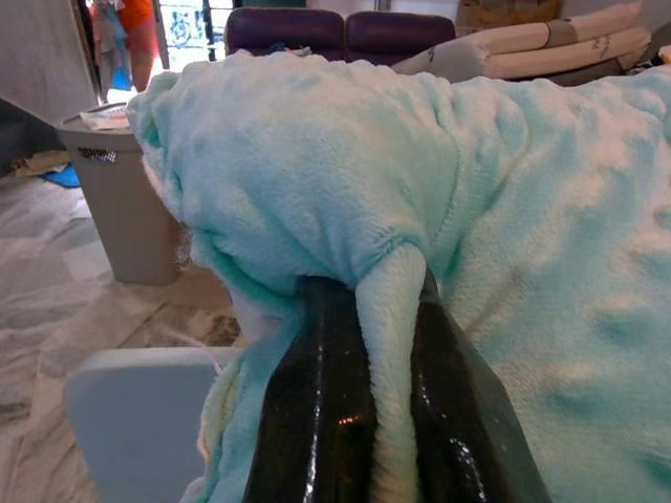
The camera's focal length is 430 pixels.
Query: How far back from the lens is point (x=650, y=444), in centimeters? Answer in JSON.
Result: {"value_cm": 8.0}
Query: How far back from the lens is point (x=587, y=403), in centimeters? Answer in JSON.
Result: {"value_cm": 8.3}
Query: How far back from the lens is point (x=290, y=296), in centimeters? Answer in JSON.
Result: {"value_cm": 9.7}
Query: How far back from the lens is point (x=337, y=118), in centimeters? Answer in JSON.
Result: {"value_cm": 8.4}
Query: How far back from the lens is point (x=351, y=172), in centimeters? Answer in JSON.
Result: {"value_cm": 7.6}
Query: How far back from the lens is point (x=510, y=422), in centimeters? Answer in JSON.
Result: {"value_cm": 6.1}
